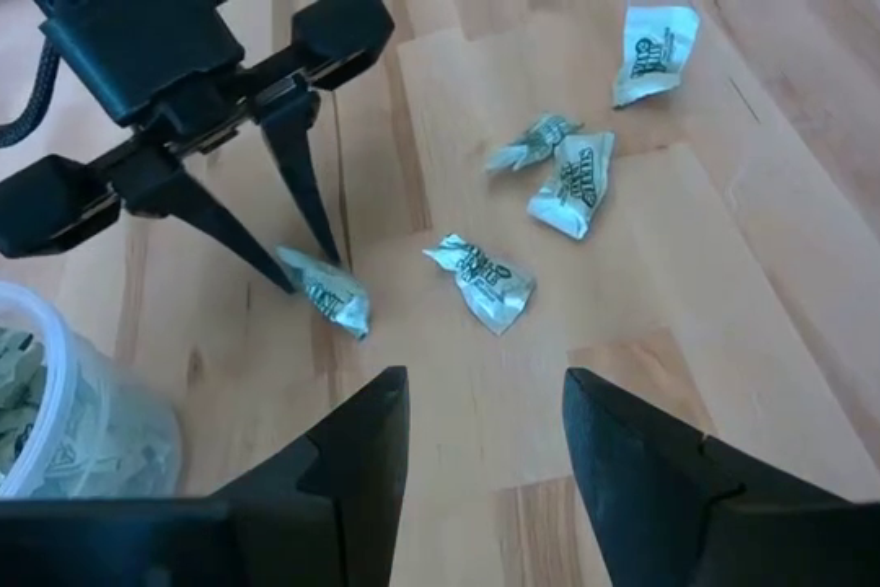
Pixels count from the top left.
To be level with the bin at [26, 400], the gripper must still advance 6.5 cm.
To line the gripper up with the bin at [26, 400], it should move 15.7 cm to the left and 4.2 cm down.
